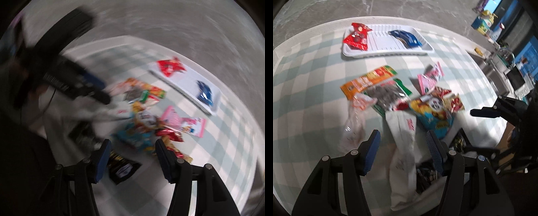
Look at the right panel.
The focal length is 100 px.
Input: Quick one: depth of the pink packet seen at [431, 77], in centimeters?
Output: Close to 25.0 centimeters.
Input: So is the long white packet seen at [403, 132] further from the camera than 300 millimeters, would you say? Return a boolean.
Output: false
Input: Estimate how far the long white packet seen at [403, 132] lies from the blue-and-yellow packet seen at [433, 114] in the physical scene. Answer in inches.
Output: Roughly 2.3 inches.
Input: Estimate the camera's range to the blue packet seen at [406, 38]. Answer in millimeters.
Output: Roughly 293 millimeters.
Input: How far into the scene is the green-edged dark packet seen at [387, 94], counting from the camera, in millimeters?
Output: 172 millimeters.
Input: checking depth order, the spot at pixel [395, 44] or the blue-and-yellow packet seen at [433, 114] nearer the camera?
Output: The blue-and-yellow packet seen at [433, 114].
